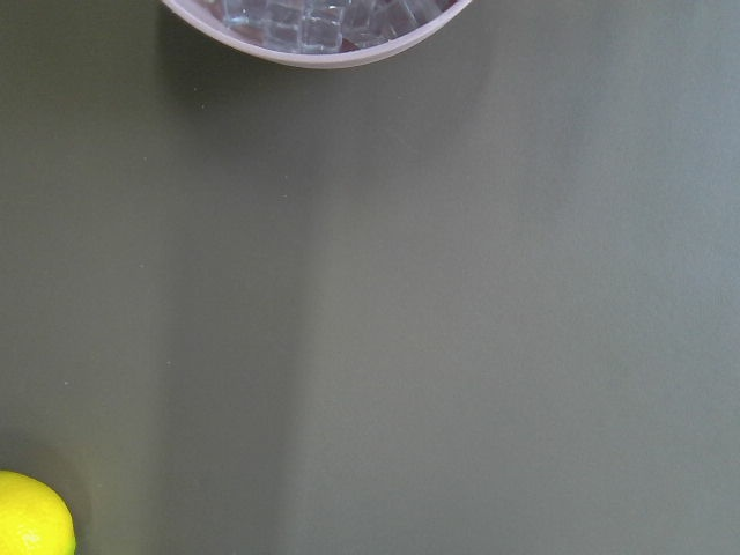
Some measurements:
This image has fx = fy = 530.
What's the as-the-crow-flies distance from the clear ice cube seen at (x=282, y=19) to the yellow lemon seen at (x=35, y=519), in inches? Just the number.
13.0
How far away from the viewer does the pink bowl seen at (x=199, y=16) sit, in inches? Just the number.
9.8
